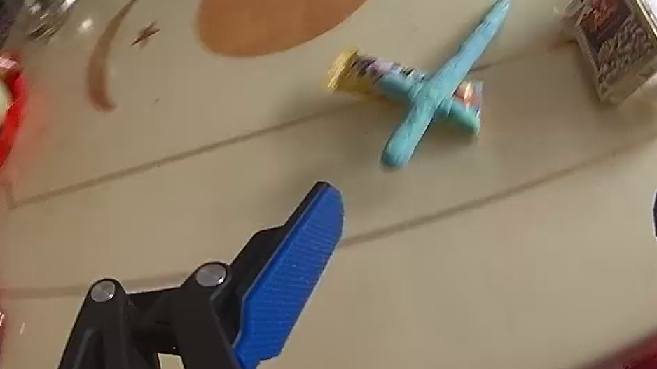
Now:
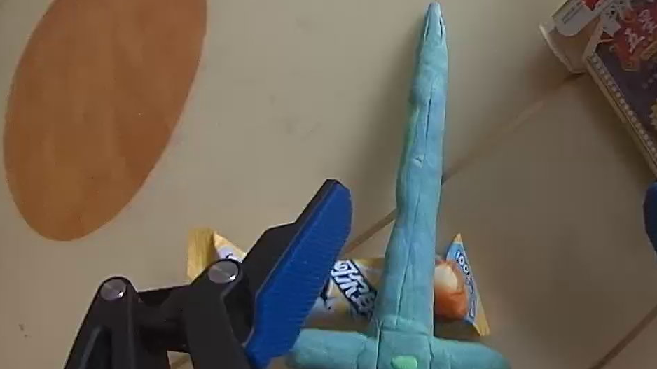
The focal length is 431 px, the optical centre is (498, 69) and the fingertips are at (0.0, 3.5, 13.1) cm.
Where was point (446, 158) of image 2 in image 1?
[489, 49]
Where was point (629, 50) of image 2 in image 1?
[594, 20]
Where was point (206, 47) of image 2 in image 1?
out of view
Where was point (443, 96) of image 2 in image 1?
[497, 25]
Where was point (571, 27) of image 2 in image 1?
[571, 12]
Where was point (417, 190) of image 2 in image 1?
[469, 47]
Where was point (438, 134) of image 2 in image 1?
[489, 35]
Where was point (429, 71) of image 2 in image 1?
[494, 14]
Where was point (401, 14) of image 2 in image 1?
out of view
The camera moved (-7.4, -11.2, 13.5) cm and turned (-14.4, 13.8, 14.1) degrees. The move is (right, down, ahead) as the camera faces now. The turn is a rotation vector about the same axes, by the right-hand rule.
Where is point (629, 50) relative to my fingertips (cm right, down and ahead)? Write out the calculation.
In image 1: (594, 20)
Lens distortion: small
Without the rotation = (594, 20) rotated by (14.4, -13.8, -14.1) degrees = (463, -103)
Disparity in x = 463 − 629 = -166 px
Pixels from centre = 463 − 498 = -35 px
Depth = (focal length × move right − pixels from centre × move ahead) / disparity = (431 × (-7.4) − (-35) × 13.5) / (-166) = (-3189.4 − (-472.5)) / (-166) = -2716.9 / (-166) = 16.4 cm
Right of the camera ≈ 5.2 cm
Down from the camera ≈ -0.7 cm
Offset = (right, down, depth) − fingertips = (5.2, -0.7, 16.4) − (0.0, 3.5, 13.1) = (5.2, -4.2, 3.3) cm
Is that point where the fingertips would close? no
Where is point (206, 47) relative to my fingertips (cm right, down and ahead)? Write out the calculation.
In image 1: out of view, so can't triangulate
Depth by eye ≈ 18.2 cm
Right of the camera ≈ -14.7 cm
Down from the camera ≈ -1.1 cm
Offset = (right, down, depth) − fingertips = (-14.7, -1.1, 18.2) − (0.0, 3.5, 13.1) = (-14.7, -4.6, 5.1) cm
Is that point where the fingertips would close? no
